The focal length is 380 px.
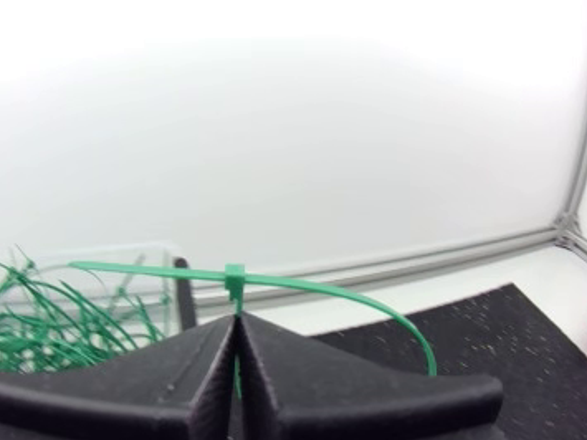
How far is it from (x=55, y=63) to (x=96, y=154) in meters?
0.126

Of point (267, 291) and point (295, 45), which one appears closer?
point (295, 45)

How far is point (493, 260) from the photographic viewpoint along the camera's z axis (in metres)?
0.720

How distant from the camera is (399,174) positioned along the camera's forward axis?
58.1 centimetres

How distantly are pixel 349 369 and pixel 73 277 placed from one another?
1.181 ft

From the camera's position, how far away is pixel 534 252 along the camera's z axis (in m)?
0.769

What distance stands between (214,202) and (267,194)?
7.4cm

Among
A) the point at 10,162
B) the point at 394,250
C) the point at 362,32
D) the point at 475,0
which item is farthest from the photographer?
the point at 394,250

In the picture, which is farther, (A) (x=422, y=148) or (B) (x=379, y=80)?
(A) (x=422, y=148)

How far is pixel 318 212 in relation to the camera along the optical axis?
55.9 centimetres

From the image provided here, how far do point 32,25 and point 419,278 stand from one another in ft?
2.295

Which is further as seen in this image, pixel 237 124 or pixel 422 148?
pixel 422 148

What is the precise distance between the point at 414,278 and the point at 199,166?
1.371ft

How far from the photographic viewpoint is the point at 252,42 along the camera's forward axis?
0.414 metres

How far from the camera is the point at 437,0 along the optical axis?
1.528 ft

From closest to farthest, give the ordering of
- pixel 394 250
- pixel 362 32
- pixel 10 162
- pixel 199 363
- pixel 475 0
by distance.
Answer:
pixel 199 363
pixel 10 162
pixel 362 32
pixel 475 0
pixel 394 250

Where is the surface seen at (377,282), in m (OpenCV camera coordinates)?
(0.143, 0.103, 0.614)

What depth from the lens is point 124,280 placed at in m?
0.356

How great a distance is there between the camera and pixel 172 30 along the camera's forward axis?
0.375 metres

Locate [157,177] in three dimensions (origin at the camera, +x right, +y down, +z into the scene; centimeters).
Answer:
(-17.1, -5.4, 45.1)

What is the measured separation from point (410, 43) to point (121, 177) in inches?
17.40

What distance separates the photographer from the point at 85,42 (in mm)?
343

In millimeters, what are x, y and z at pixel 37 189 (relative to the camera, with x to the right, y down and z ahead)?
(-323, -40, 395)
